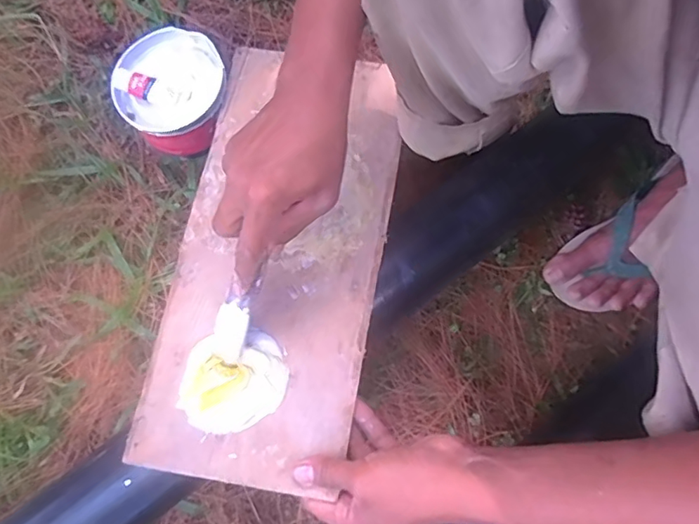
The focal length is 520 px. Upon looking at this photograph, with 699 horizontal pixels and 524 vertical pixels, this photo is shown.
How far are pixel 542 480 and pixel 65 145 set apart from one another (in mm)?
628

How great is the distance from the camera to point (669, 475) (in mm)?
325

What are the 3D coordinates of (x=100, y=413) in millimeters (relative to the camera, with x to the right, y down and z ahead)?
(-268, 163, 548)

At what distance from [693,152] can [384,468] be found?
1.205ft

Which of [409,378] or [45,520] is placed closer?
[45,520]

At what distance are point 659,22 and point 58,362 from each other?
0.639 metres

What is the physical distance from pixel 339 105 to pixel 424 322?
0.320 metres

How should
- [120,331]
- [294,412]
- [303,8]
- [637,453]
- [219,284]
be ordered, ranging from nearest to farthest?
[637,453] → [303,8] → [294,412] → [219,284] → [120,331]

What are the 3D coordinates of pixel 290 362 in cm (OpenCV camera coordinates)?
(-5.2, 8.7, 45.1)

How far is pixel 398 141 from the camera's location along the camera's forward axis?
574 millimetres

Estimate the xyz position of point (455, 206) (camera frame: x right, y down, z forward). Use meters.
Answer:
(0.111, -0.059, 0.563)

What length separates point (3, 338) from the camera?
1.915 feet

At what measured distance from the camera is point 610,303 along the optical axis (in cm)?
64.0

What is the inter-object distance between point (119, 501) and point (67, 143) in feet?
1.415

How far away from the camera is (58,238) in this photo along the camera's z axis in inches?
23.75

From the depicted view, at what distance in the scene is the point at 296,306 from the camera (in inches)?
18.81

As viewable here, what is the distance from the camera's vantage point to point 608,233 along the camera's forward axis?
0.632 meters

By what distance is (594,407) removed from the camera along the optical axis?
1.809 feet

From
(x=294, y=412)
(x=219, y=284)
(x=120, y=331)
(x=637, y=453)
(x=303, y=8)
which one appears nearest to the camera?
(x=637, y=453)

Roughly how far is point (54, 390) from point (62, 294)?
10.9cm

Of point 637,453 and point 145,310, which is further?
point 145,310

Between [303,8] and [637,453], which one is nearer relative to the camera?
[637,453]

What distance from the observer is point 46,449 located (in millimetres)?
527
